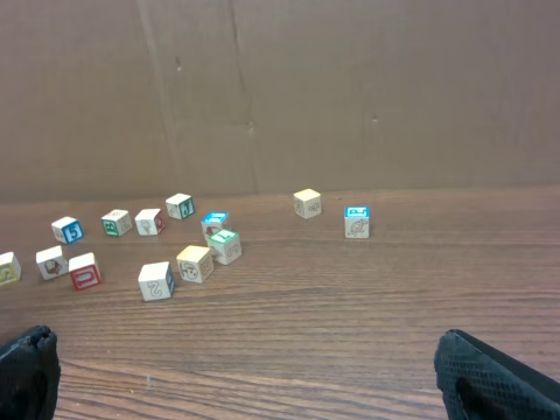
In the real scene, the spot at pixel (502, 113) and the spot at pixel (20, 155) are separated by 854 millimetres, point to point.
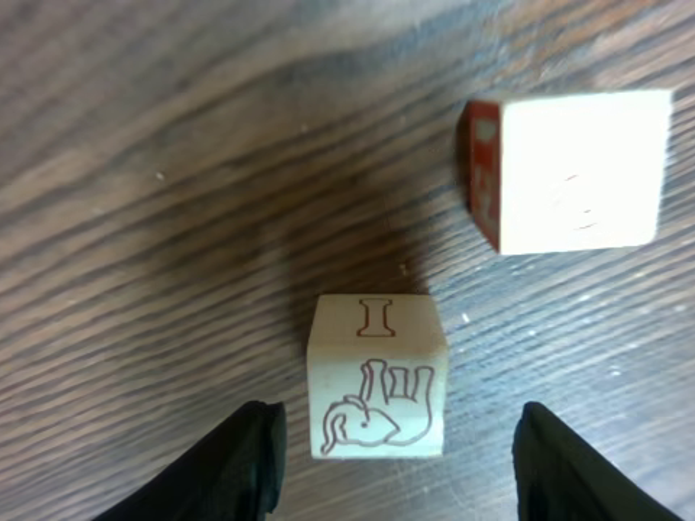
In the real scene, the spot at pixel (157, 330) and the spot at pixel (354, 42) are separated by 92 millimetres, point to point.
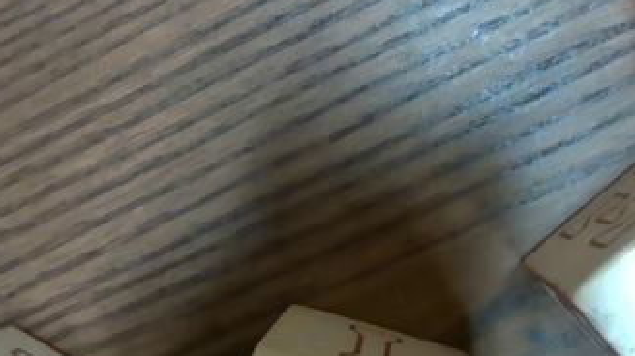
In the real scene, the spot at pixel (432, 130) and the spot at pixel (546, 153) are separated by 19 millimetres, point to point.
